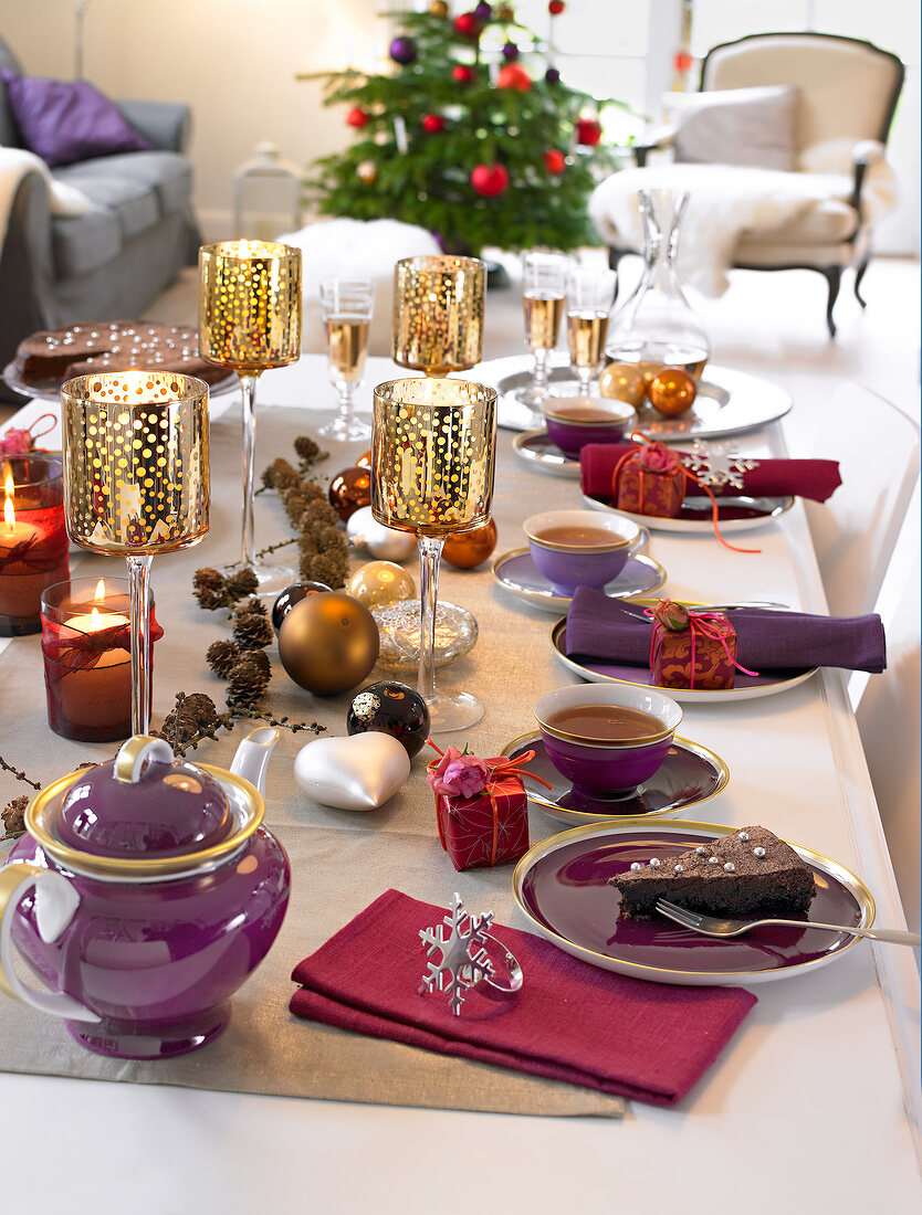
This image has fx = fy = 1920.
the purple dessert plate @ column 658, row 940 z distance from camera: 108.0cm
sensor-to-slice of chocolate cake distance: 108.6cm
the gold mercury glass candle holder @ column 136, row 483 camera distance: 113.7cm
